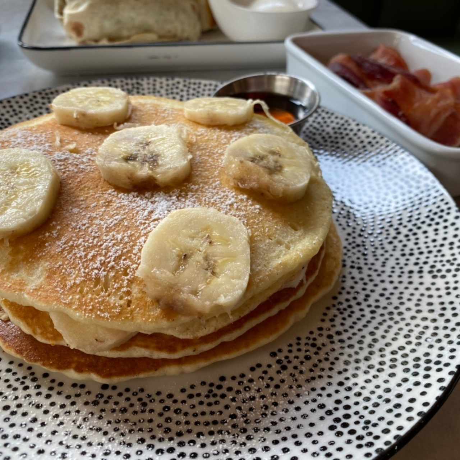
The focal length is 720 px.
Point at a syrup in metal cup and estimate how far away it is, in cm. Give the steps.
Location: (277, 95)
Edge pixels: (223, 83), (317, 106)
Apparent size = √((317 − 223)² + (106 − 83)²) = 97 px
Real size ≈ 5.3 cm
Distance from the camera = focal length × real size ÷ apparent size = 720 × 5.3 ÷ 97 = 39.3 cm
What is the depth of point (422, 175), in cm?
34.5
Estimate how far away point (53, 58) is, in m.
0.429
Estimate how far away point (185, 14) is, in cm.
47.4
